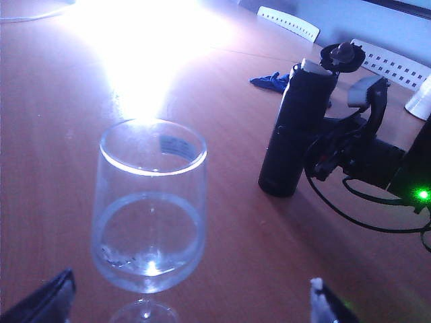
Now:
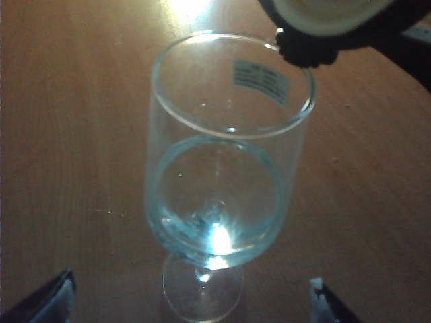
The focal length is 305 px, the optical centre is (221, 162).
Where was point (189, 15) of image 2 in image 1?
[137, 110]
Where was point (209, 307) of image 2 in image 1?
out of view
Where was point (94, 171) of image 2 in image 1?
[41, 244]
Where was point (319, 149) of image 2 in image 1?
[247, 214]
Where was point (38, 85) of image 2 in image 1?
out of view
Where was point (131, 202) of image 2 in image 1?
[76, 271]
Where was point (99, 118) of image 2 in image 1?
[49, 196]
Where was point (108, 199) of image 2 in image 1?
[53, 269]
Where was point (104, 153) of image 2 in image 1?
[52, 227]
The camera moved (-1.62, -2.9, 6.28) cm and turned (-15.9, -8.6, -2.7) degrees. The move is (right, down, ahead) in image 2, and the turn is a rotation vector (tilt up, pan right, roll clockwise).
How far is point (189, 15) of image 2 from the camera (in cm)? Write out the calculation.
In image 1: (137, 110)
Lens distortion: small
With the camera's turn undone = (137, 110) rotated by (15.9, 8.6, 2.7) degrees = (184, 16)
Disparity in x = 184 - 189 = -5 px, too small to triangulate
Estimated depth ≈ 56.3 cm
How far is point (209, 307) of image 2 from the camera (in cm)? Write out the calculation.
In image 1: out of view, so can't triangulate
Estimated depth ≈ 26.6 cm
